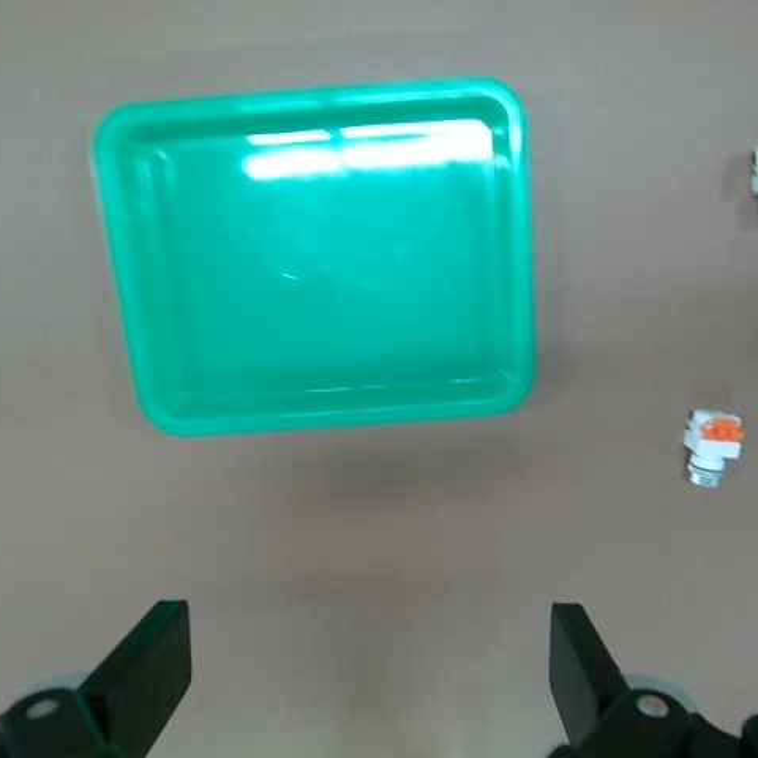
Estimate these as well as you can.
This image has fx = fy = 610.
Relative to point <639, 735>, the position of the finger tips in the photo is higher.
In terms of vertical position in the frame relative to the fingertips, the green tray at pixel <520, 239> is further up.
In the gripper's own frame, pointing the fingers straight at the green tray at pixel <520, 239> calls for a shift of 9.6 centimeters to the right and 14.9 centimeters up.
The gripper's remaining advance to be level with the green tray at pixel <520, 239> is 33.4 centimeters.
